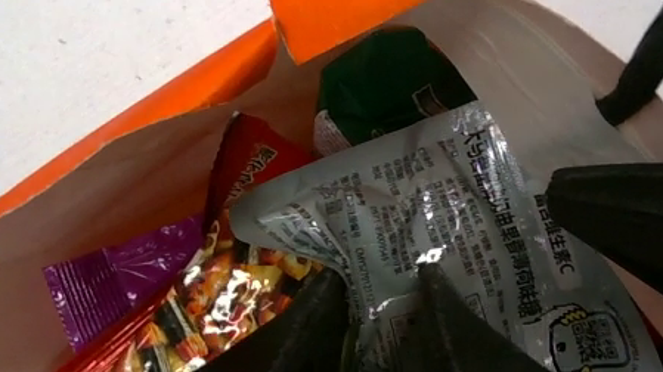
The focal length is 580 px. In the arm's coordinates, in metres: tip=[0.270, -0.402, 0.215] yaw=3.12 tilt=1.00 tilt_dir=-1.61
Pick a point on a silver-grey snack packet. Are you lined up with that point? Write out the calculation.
Silver-grey snack packet: pixel (440, 185)
Going straight down, the gripper lands at: (383, 271)
Offset right in the picture ≈ 0.015 m
Offset up in the picture ≈ 0.022 m
Picture right, in the arm's axes = (cos(yaw), sin(yaw)) = (cos(3.12), sin(3.12)) = (-1.000, 0.022)
Picture up, in the arm's axes = (-sin(yaw), cos(yaw)) = (-0.022, -1.000)
Move = offset right * picture right + offset up * picture up = 0.015 * (-1.000, 0.022) + 0.022 * (-0.022, -1.000) = (-0.015, -0.022) m
Target = tip + move = (0.270, -0.402) + (-0.015, -0.022) = (0.255, -0.424) m
Length of the move = sqrt((-0.015)^2 + (-0.022)^2) = 0.027 m
Lined up (within 0.02 m)? 0.027 >= 0.02, so no
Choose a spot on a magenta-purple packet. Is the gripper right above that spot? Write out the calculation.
Magenta-purple packet: pixel (96, 288)
Going straight down, the gripper lands at: (383, 271)
Offset right in the picture ≈ -0.088 m
Offset up in the picture ≈ -0.006 m
Picture right, in the arm's axes = (cos(yaw), sin(yaw)) = (cos(3.12), sin(3.12)) = (-1.000, 0.022)
Picture up, in the arm's axes = (-sin(yaw), cos(yaw)) = (-0.022, -1.000)
Move = offset right * picture right + offset up * picture up = -0.088 * (-1.000, 0.022) + (-0.006) * (-0.022, -1.000) = (0.088, 0.004) m
Target = tip + move = (0.270, -0.402) + (0.088, 0.004) = (0.358, -0.398) m
Length of the move = sqrt(0.088^2 + 0.004^2) = 0.088 m
Lined up (within 0.02 m)? 0.088 >= 0.02, so no
